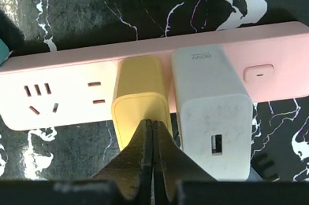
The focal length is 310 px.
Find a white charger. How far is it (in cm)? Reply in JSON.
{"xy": [212, 107], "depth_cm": 13.1}
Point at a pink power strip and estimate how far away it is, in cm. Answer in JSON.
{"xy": [58, 88], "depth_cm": 18.8}
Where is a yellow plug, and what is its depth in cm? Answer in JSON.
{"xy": [141, 84], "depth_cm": 14.9}
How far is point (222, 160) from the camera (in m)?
0.146
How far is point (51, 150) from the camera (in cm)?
24.7
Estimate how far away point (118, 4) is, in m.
0.191
